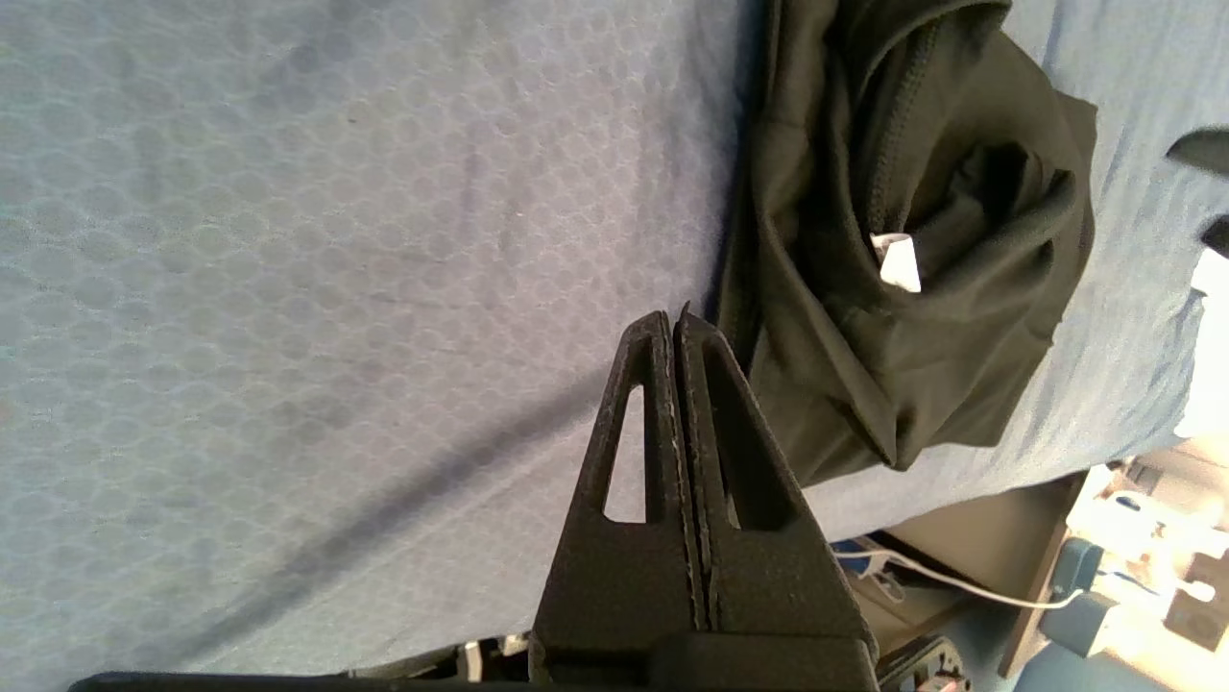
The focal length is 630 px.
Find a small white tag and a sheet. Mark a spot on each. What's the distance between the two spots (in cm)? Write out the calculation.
Small white tag: at (894, 243), depth: about 23.2 cm
Sheet: at (360, 203), depth: about 16.2 cm
Difference in the image plane: about 17.0 cm
Depth difference = 23.2 - 16.2 = 7.0 cm
Straight-line distance = sqrt(difference in the image plane^2 + depth difference^2) = sqrt(17.0^2 + 7.0^2) = 18.4 cm
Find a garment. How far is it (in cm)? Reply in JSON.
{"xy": [919, 137], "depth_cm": 22.4}
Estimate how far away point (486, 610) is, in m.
0.238
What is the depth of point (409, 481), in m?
0.190
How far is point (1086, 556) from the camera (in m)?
1.014
